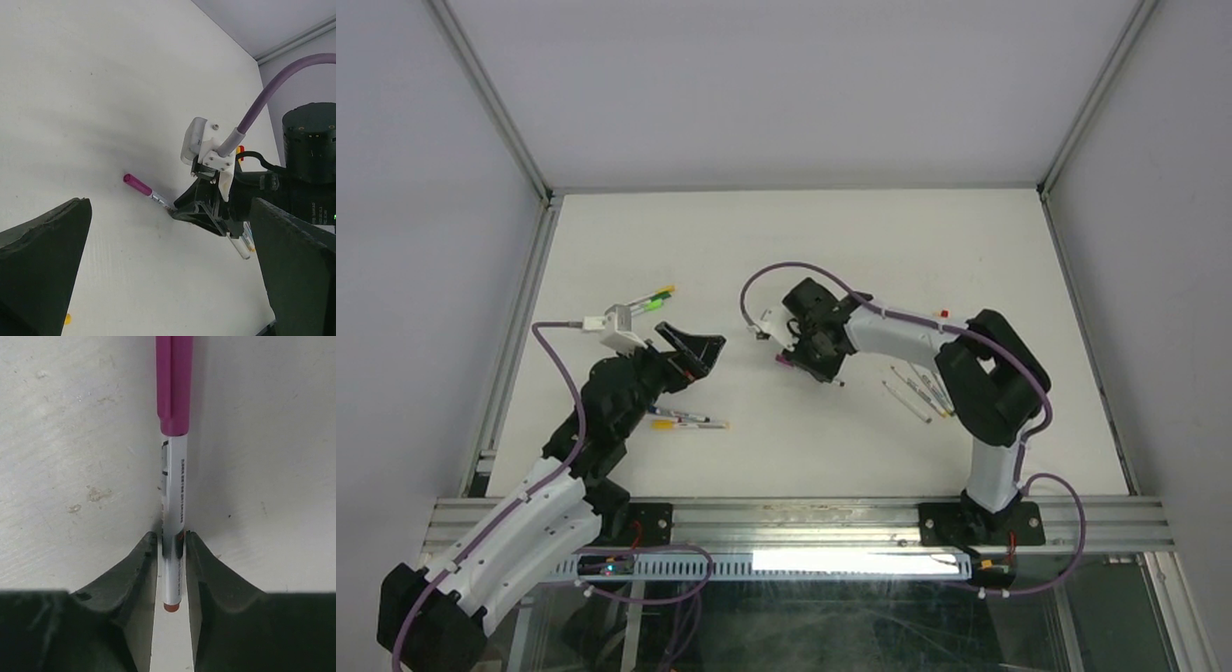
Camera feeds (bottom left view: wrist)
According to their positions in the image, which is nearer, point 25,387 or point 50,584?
point 25,387

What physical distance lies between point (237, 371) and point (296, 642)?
0.337 feet

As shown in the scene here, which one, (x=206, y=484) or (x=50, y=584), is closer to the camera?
(x=206, y=484)

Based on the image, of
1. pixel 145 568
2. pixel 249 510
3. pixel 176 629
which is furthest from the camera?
pixel 176 629

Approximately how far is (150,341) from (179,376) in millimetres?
17

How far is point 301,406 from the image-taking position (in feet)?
0.39

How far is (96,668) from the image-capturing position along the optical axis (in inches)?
2.04

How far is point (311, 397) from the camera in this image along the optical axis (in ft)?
0.39

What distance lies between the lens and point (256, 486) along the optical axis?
0.14 meters

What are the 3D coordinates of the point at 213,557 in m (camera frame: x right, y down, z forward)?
(0.016, 0.018, 0.106)

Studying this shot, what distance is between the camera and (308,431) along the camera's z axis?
12.5 cm

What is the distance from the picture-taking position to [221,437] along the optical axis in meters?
0.12

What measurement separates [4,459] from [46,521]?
33 mm

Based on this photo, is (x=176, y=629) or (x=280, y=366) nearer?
(x=280, y=366)

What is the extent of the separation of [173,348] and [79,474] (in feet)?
0.21

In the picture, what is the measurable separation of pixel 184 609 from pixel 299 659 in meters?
0.16

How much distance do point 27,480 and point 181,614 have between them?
11.3 centimetres

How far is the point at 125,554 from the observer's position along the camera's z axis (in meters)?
0.16

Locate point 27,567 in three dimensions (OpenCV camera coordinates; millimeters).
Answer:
(-72, 32, 158)

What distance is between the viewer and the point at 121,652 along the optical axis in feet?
0.20

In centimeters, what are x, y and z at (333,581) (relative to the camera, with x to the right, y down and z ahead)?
(9.4, 4.4, 17.2)

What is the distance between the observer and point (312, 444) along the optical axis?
0.13 metres

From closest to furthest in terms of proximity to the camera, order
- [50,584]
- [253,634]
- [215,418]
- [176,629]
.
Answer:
[253,634] < [215,418] < [50,584] < [176,629]
